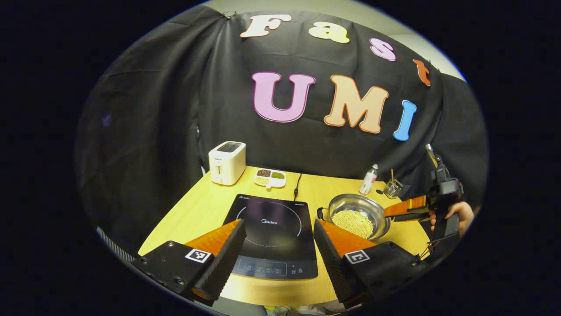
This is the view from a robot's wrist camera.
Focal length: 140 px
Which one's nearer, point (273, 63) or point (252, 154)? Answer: point (273, 63)
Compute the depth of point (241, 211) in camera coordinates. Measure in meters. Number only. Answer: 0.415
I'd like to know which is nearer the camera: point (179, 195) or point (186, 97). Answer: point (186, 97)
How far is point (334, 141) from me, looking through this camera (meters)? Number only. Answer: 0.702
